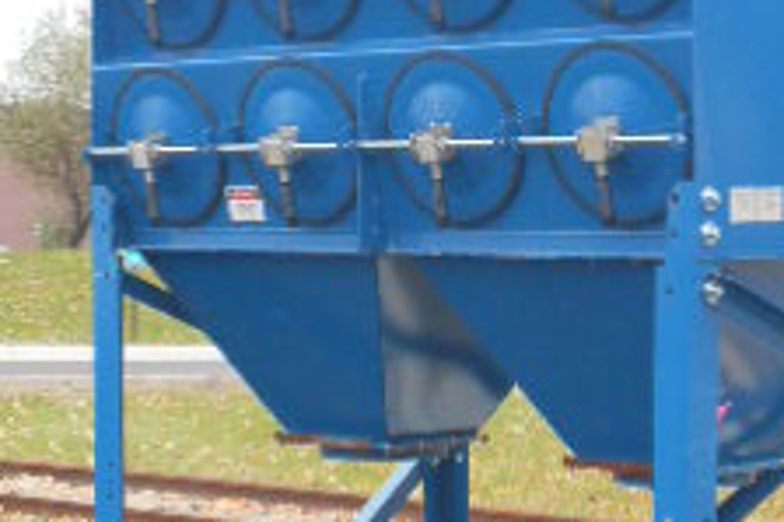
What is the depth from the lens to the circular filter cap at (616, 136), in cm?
559.3
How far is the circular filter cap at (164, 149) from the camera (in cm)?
647.8
